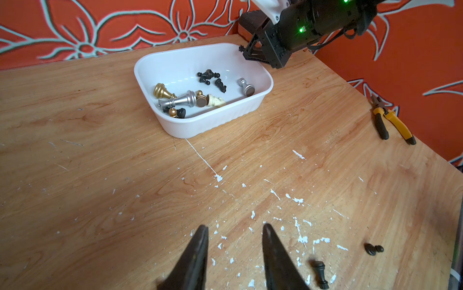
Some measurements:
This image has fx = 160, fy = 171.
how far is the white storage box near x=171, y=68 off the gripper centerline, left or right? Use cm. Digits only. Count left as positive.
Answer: +12.9
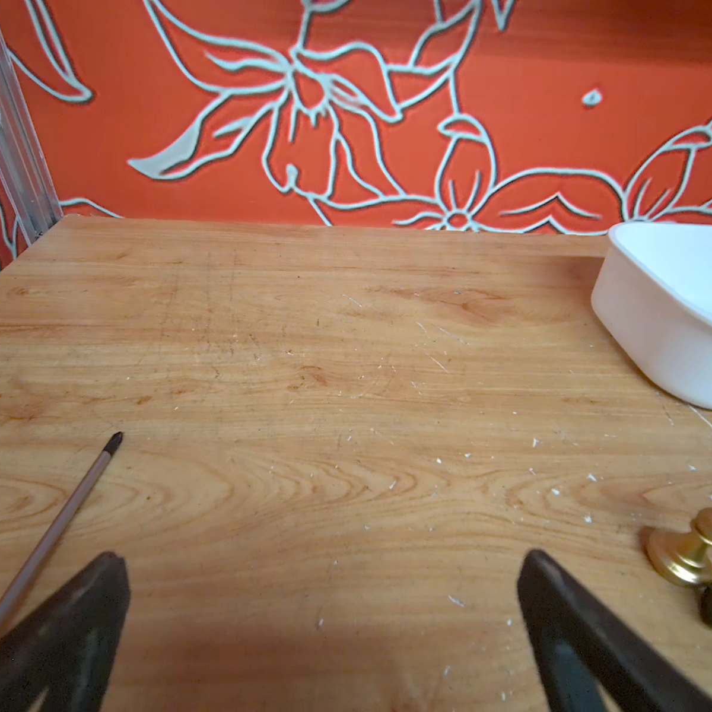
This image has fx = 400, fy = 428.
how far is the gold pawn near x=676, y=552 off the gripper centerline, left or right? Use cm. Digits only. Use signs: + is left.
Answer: -16.6
